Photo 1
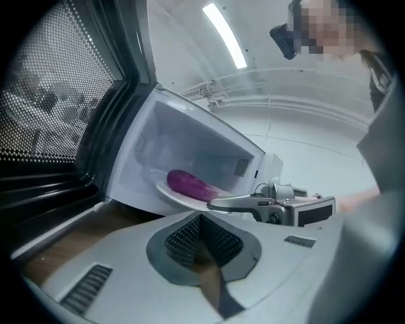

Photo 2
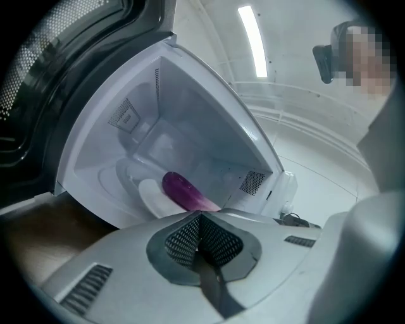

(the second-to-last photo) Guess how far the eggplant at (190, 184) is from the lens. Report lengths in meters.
0.18 m

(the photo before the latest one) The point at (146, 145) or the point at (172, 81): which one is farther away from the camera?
the point at (172, 81)

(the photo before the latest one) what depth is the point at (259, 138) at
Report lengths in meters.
1.93 m

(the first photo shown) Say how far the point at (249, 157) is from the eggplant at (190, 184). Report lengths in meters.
0.19 m

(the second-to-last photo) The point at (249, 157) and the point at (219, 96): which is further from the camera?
the point at (219, 96)

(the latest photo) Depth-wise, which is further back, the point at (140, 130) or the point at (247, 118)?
the point at (140, 130)

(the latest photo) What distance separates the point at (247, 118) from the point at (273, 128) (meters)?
2.67 m

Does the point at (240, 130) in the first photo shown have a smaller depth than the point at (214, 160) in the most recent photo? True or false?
false

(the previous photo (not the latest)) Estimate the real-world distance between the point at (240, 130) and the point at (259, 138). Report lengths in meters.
0.52 m

